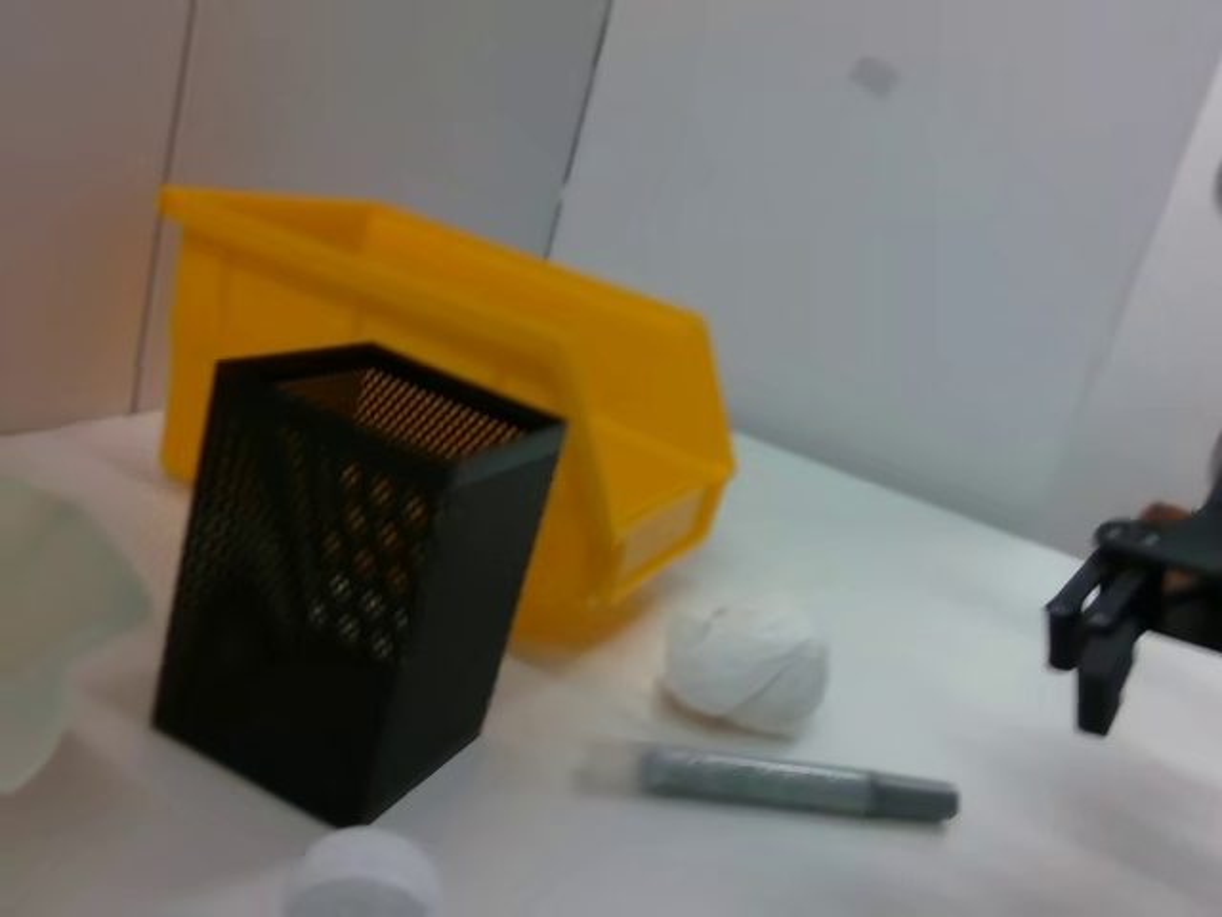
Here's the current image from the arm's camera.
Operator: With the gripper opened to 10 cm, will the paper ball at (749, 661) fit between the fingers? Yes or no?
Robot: Yes.
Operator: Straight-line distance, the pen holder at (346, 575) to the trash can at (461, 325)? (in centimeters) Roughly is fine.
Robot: Around 14 cm.
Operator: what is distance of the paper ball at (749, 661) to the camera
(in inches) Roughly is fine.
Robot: Around 16 in.
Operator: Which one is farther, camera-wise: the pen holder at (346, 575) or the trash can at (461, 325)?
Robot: The trash can.
